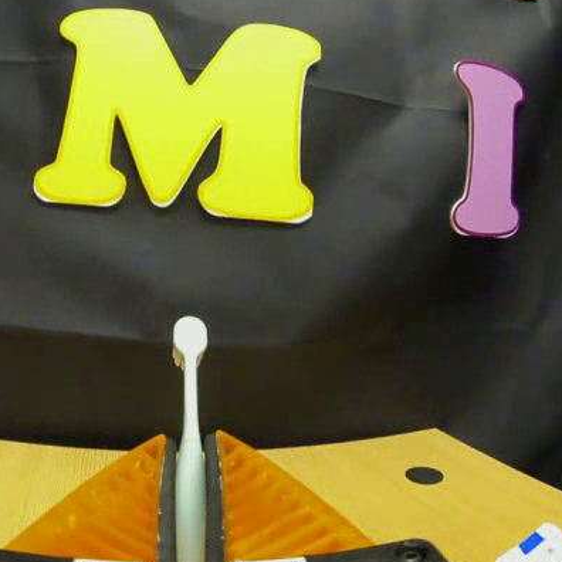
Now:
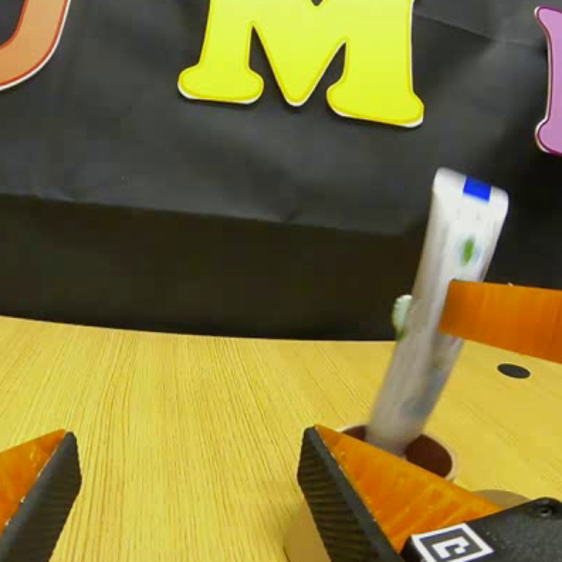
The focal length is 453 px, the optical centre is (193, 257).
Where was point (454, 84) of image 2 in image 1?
[353, 165]
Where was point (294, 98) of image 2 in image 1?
[160, 198]
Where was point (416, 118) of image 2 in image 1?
[304, 212]
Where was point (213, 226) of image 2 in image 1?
[69, 340]
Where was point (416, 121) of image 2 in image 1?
[304, 215]
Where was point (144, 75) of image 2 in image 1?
[1, 173]
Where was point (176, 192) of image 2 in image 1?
[29, 303]
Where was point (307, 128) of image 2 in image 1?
[175, 231]
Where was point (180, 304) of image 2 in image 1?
[42, 419]
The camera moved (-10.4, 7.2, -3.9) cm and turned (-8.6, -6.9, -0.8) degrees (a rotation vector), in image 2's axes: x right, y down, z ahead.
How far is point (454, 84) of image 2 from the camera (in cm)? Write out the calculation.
Match in image 1: (353, 165)
Lens distortion: too large to triangulate
Estimated depth ≈ 52.5 cm
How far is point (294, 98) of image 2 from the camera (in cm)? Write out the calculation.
Match in image 1: (160, 198)
Lens distortion: too large to triangulate
Estimated depth ≈ 52.9 cm
